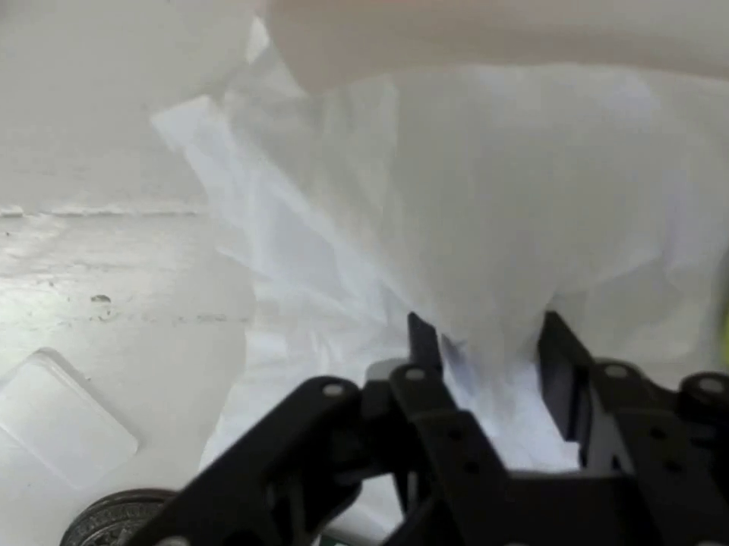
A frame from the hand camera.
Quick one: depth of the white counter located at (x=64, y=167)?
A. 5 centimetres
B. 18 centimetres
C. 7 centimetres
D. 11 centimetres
B

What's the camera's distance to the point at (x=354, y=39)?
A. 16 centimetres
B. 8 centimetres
A

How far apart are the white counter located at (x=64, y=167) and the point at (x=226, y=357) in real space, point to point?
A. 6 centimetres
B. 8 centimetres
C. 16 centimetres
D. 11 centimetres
B

